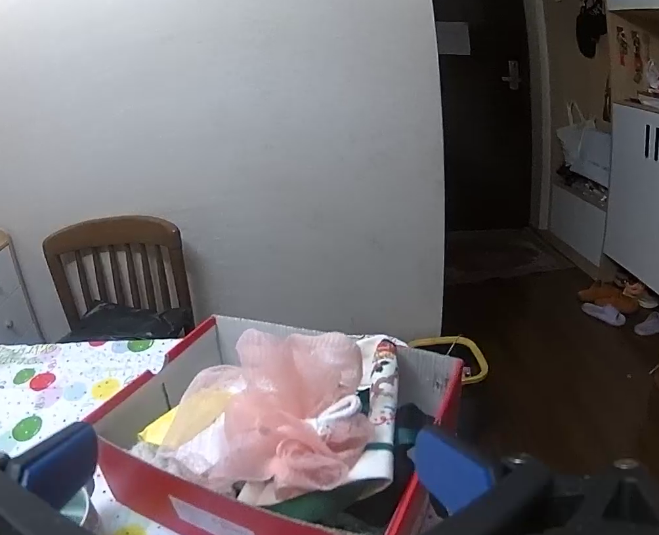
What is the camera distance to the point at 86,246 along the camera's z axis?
1.258 metres

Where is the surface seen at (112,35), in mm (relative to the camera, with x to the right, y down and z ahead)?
(-539, -626, 1085)

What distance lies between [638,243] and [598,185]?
21.68 inches

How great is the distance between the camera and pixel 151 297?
1.311 meters

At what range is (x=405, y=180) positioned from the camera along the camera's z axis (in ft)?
4.315

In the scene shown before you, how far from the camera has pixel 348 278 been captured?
140.7 centimetres

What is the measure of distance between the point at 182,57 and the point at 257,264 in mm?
608

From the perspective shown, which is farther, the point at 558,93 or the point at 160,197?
the point at 558,93

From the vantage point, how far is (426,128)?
1266 millimetres

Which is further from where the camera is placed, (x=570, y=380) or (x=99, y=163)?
(x=570, y=380)

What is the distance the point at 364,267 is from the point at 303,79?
551 mm

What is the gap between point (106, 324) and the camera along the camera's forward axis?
1.212 m

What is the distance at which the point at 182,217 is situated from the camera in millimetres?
1292

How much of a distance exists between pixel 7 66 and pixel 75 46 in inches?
8.66

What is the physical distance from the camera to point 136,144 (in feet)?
3.951

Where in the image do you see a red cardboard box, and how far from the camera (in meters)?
(205, 511), 0.313 meters

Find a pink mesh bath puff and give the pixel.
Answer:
(290,396)

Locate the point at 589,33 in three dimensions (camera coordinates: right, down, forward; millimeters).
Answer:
(1577, -1398, 2358)

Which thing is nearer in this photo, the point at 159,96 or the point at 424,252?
the point at 159,96
